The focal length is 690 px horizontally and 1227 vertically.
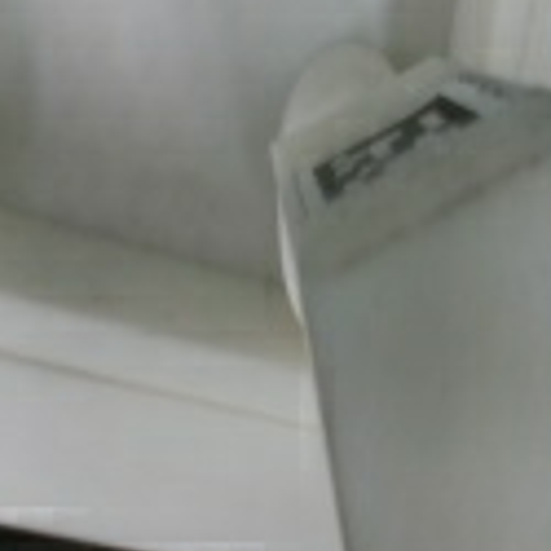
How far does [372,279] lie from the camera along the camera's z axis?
6.3cm

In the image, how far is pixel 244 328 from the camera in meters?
0.15

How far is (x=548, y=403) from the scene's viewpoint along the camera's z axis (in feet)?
0.21

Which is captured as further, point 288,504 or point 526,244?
point 288,504

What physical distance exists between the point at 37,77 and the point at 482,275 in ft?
0.39

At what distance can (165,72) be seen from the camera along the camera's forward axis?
0.16m

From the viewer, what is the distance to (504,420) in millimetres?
65

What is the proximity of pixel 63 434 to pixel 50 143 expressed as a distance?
3.7 cm

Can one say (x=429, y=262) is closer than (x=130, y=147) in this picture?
Yes

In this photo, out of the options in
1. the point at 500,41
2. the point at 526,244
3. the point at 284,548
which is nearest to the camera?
the point at 526,244

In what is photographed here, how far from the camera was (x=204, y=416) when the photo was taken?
14.5 cm

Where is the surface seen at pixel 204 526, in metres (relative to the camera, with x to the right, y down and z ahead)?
(-0.015, 0.030, 0.150)

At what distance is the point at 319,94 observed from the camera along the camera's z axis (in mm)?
142

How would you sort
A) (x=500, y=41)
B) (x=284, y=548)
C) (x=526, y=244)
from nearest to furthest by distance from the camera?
(x=526, y=244), (x=500, y=41), (x=284, y=548)

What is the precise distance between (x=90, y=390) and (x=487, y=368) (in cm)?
9.7

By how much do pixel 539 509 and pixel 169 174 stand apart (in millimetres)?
110

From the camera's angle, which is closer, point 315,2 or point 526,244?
point 526,244

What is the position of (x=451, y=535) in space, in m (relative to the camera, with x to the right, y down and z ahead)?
(0.017, 0.014, 0.065)

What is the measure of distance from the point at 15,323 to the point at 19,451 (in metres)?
0.01

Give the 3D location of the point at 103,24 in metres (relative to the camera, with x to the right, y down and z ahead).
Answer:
(-0.037, -0.030, 0.153)

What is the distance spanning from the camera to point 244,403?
0.475 ft

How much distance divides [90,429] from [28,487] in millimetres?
14

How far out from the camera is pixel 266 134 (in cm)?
15.9
